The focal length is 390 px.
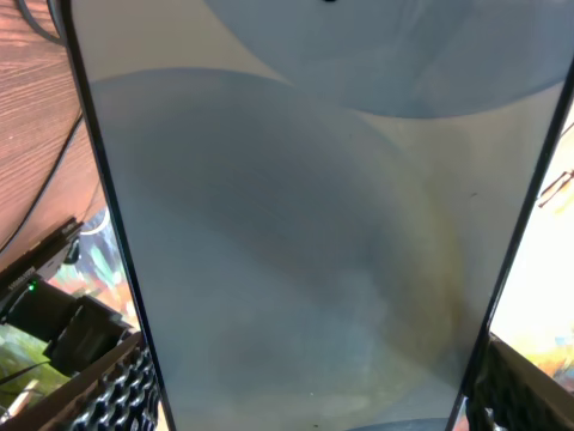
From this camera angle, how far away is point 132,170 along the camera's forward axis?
67mm

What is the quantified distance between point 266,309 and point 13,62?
300mm

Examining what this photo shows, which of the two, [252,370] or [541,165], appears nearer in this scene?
[541,165]

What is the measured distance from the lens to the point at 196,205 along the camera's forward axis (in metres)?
0.070

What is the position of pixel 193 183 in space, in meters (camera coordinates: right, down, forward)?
(-0.016, -0.006, 0.068)

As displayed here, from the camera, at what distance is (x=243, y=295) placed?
3.12 inches

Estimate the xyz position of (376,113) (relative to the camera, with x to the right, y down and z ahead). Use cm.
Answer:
(1.4, -1.6, 6.2)

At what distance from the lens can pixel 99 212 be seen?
29.05 inches

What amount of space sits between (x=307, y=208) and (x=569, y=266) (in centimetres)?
126.8

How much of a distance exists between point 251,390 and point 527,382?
5.9 centimetres

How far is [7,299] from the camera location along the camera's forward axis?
0.458m

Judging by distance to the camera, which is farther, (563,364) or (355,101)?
(563,364)

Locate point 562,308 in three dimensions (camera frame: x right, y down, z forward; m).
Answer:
(0.809, 0.272, 1.108)

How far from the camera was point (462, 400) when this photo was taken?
0.299ft

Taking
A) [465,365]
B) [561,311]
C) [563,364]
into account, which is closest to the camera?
[465,365]

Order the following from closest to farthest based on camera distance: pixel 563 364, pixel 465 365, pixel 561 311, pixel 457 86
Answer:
pixel 457 86
pixel 465 365
pixel 561 311
pixel 563 364

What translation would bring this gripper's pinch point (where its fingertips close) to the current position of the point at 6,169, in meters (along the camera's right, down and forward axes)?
(-0.253, -0.075, 0.257)

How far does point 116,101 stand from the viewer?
0.204 ft

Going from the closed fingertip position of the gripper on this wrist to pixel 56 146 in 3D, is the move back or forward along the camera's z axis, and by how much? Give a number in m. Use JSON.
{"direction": "forward", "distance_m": 0.321}

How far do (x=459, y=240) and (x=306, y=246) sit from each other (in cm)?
2.9

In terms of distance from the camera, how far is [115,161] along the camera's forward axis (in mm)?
67

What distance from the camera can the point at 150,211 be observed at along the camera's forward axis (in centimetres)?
7.1

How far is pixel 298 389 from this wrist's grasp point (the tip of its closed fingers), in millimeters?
8

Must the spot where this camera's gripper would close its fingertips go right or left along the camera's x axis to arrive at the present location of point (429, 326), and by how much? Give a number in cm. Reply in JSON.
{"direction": "right", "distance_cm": 2.9}

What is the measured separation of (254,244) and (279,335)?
0.023 m

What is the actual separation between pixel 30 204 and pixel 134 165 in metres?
0.455
